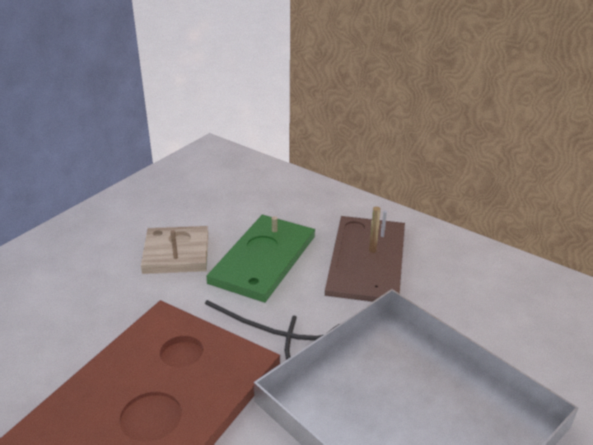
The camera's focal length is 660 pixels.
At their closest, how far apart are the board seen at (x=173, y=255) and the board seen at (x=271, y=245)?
about 1.2cm
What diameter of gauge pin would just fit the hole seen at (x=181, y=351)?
about 4.3cm
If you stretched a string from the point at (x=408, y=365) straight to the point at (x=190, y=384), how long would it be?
about 21.4cm
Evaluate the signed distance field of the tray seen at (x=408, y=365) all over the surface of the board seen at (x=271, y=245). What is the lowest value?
about 9.7cm
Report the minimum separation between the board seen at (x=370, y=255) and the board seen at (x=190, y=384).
about 11.3cm
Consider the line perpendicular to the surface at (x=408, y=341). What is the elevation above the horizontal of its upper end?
about 90 degrees
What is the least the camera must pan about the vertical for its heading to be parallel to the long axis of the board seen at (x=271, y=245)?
about 24 degrees
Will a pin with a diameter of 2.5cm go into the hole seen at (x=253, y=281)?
no
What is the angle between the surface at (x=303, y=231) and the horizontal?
about 0 degrees
